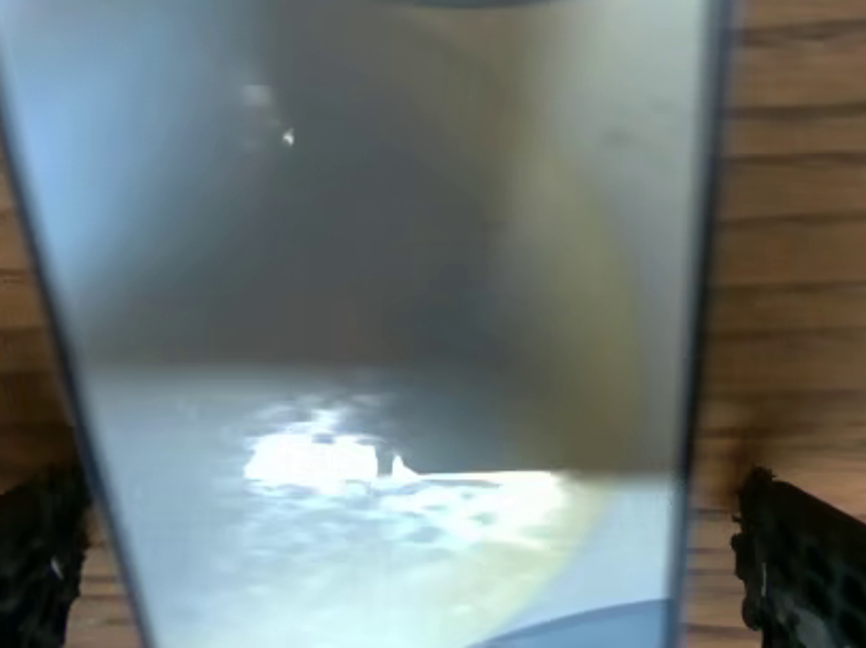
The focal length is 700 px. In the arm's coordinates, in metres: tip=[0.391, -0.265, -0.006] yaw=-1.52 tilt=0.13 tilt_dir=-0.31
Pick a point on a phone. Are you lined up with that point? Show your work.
Phone: at (355, 86)
Spot straight below the gripper: (408, 510)
Gap right in the picture ~ -0.006 m
Gap up in the picture ~ 0.056 m
Picture right, in the arm's axes = (cos(yaw), sin(yaw)) = (cos(-1.52), sin(-1.52)) = (0.051, -0.999)
Picture up, in the arm's axes = (-sin(yaw), cos(yaw)) = (0.999, 0.051)
Move = gap right * picture right + gap up * picture up = -0.006 * (0.051, -0.999) + 0.056 * (0.999, 0.051) = (0.056, 0.009) m
New position = tip + move = (0.391, -0.265) + (0.056, 0.009) = (0.447, -0.256) m
Distance to move = sqrt(0.056**2 + 0.009**2) = 0.057 m
Lined up (within 0.02 m)? 0.057 >= 0.02, so no
